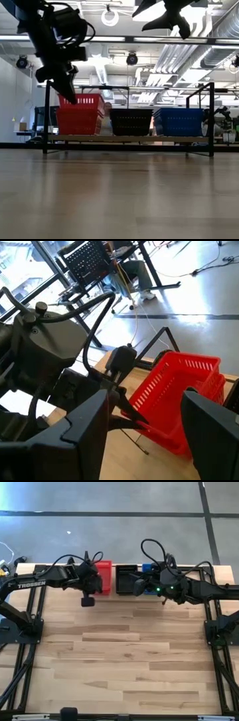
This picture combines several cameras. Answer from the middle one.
Can you tell if the spot at <157, 261> is more than 3 metres away from the camera? Yes.
Can you tell if the spot at <198, 370> is more than 0.2 metres away from the camera? Yes.
Can you tell if the spot at <101, 445> is more than 0.045 metres away from the camera? Yes.
Can you tell if the spot at <113, 253> is more than 1.6 metres away from the camera? Yes.
Can you tell if the spot at <193, 299> is more than 2 metres away from the camera? Yes.
Can you tell if the spot at <159, 271> is more than 3 metres away from the camera? Yes.
What distance separates the spot at <149, 358> from the camera in metres? A rough figure will do. 0.7
